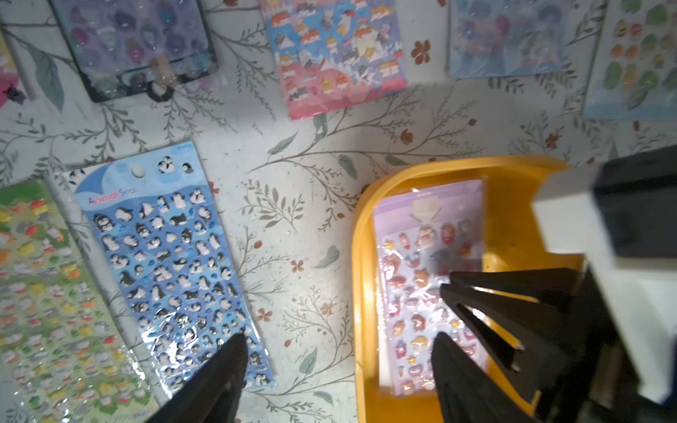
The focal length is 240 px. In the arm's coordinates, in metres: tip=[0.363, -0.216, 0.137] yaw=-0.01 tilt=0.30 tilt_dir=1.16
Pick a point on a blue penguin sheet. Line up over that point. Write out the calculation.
Blue penguin sheet: at (144, 197)
Where the gripper would land: (321, 245)
Offset right in the picture: about -0.139 m
Offset up in the picture: about 0.043 m
Picture right, in the arm's axes = (cos(yaw), sin(yaw)) = (cos(-0.01), sin(-0.01)) = (1.000, -0.010)
Picture up, in the arm's axes = (-sin(yaw), cos(yaw)) = (0.010, 1.000)
Move = offset right * picture right + offset up * picture up = -0.139 * (1.000, -0.010) + 0.043 * (0.010, 1.000) = (-0.139, 0.044) m
Target = tip + move = (0.363, -0.216) + (-0.139, 0.044) = (0.224, -0.172) m
Distance to move = sqrt((-0.139)^2 + 0.044^2) = 0.146 m
Lined up before moving (within 0.02 m)? 0.146 >= 0.02, so no
